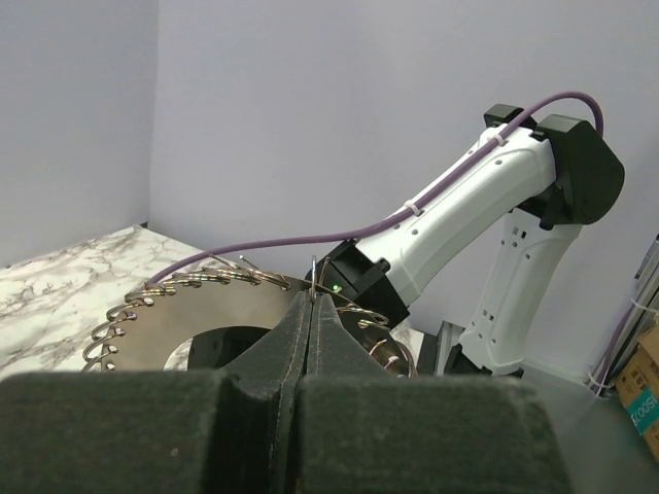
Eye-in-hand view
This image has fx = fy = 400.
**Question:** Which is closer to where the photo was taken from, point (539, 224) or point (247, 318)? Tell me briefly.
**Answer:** point (247, 318)

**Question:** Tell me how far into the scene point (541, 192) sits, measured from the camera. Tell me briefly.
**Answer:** Looks like 38.3 cm.

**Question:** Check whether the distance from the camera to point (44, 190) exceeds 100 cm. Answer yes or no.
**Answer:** No.

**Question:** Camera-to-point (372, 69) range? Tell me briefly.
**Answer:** 72.6 cm or so.

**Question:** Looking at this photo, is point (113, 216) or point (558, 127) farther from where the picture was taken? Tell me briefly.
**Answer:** Probably point (113, 216).

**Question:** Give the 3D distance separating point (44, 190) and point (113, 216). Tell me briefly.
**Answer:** About 18.1 cm apart.

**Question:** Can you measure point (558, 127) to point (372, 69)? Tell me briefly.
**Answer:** Close to 46.0 cm.

